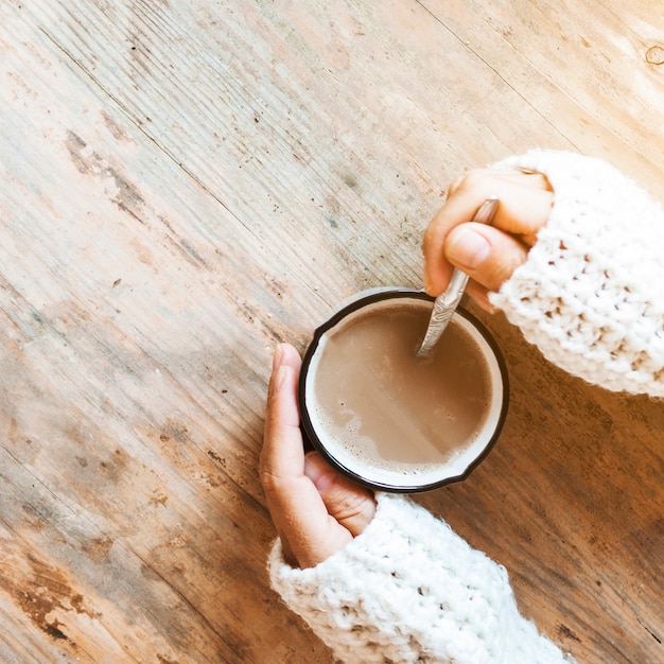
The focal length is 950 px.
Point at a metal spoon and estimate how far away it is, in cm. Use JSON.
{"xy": [453, 290], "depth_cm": 38.2}
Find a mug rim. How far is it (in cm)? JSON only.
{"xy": [332, 324], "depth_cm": 41.7}
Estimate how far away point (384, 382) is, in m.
0.428
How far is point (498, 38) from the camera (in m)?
0.440
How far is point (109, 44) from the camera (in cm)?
44.1
